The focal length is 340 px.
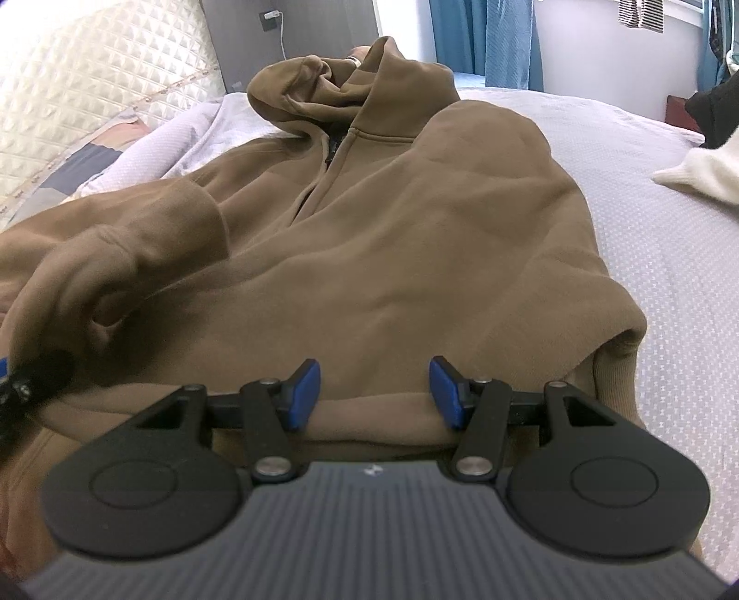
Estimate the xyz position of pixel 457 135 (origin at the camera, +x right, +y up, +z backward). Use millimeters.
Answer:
(70, 132, -264)

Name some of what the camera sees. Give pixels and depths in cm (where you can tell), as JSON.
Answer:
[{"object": "cream garment", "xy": [702, 171]}, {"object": "grey-white bed sheet", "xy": [670, 277]}, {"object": "brown zip hoodie", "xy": [416, 222], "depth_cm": 22.4}, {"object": "bottom hem", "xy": [374, 418], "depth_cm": 11.6}]

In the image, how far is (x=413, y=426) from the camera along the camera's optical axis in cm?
11.2

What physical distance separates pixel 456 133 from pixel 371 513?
11.24 inches

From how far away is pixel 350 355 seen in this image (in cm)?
16.3

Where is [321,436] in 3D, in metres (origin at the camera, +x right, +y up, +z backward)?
(-0.020, -0.053, -0.115)

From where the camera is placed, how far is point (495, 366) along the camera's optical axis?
0.136 metres

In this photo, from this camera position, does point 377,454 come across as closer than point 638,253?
Yes

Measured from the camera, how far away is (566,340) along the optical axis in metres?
0.121

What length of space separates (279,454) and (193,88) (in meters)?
1.230

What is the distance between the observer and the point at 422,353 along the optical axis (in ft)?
0.525

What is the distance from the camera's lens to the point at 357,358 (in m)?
0.162

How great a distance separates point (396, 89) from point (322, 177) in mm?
150

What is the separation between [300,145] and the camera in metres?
0.447

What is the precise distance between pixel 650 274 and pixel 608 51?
212.8 centimetres

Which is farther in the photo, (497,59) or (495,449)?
(497,59)

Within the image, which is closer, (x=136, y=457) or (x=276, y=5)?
(x=136, y=457)

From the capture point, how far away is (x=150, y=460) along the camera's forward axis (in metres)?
0.050
